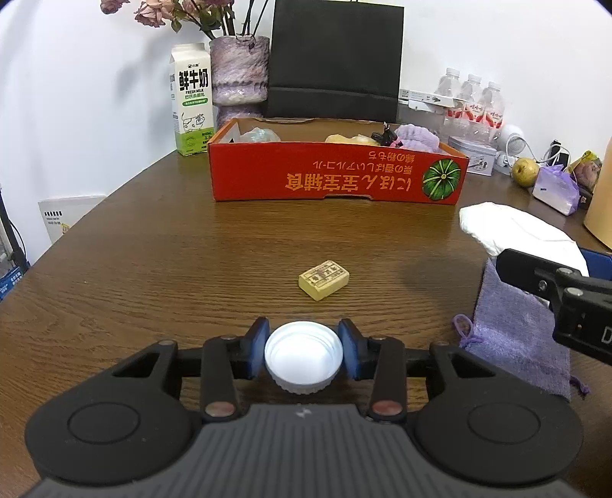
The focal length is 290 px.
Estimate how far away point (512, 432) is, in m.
0.04
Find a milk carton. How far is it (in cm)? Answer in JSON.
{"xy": [190, 59], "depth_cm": 40.7}
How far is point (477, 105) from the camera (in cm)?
50.7
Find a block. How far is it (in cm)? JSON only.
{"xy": [321, 280], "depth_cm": 19.5}
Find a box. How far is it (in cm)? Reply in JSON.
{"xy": [300, 166], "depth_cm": 30.5}
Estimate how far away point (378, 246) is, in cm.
25.7
